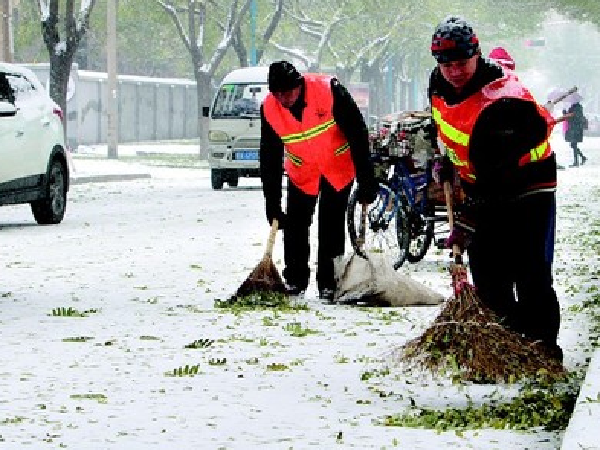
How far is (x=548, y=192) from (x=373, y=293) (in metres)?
3.72

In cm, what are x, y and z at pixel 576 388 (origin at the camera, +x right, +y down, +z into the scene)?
(118, 70, 859)

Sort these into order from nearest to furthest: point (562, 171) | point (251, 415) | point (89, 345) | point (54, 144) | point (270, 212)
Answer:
point (251, 415) < point (89, 345) < point (270, 212) < point (54, 144) < point (562, 171)

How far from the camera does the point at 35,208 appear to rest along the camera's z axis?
877 inches

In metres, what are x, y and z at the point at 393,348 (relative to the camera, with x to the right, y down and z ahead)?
(0.46, 0.61, 9.92)

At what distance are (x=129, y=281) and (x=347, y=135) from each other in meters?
2.66

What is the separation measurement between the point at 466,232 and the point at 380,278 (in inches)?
144

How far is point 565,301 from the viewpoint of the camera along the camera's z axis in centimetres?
1311

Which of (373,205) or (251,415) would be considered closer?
(251,415)

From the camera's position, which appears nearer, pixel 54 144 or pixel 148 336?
pixel 148 336

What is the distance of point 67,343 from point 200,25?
48176mm

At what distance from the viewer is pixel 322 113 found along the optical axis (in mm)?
12693

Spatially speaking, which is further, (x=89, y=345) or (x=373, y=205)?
(x=373, y=205)

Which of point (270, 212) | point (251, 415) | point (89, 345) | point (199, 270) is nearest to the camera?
point (251, 415)

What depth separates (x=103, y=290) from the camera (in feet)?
45.6

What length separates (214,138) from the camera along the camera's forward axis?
104ft

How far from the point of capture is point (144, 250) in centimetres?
1798

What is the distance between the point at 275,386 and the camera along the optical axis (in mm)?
8904

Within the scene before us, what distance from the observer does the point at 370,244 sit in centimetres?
1570

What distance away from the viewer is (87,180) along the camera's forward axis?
36293 millimetres

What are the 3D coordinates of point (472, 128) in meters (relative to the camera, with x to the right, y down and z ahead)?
(0.76, -0.42, 8.85)

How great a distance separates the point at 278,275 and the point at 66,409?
4.62 metres

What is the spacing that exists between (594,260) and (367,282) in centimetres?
456
